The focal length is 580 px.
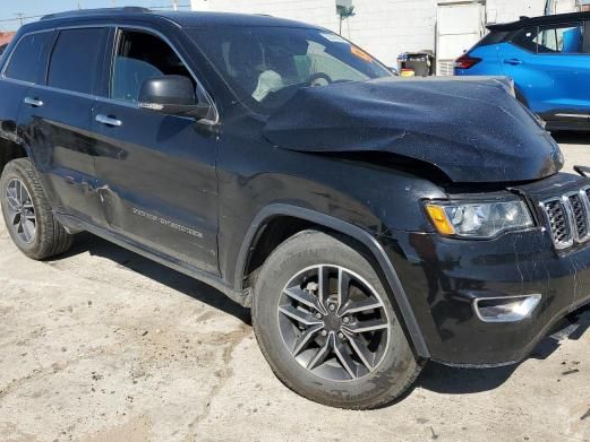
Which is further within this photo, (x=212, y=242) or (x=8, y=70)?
(x=8, y=70)

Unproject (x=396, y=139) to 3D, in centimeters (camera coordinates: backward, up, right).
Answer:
(-229, 32, 40)

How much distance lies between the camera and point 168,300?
3934 millimetres

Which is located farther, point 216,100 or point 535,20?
point 535,20

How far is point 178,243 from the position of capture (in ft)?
10.5

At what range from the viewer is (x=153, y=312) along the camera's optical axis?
12.4 ft

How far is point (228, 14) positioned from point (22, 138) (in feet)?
6.06

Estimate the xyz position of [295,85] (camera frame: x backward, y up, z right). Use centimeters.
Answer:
(-321, 75, 0)

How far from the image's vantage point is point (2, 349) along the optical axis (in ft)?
11.2

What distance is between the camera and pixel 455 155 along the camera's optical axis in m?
2.22

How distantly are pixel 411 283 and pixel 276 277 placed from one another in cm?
71

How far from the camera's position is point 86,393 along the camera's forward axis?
292 cm

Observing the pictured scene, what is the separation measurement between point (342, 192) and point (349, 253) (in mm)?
264

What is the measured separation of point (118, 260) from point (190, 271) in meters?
1.72

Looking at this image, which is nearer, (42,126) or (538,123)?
(538,123)

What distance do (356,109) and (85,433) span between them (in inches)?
74.0

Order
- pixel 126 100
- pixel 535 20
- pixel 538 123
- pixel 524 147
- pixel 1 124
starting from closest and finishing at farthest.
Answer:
pixel 524 147
pixel 538 123
pixel 126 100
pixel 1 124
pixel 535 20

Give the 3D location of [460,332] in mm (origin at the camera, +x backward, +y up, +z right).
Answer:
(-2219, -430, 634)

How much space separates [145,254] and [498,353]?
2123 millimetres

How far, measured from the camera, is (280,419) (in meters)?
2.65

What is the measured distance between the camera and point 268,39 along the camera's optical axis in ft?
11.4

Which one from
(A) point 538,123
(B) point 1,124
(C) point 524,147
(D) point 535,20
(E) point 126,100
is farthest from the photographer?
(D) point 535,20

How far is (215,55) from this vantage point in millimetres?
3114
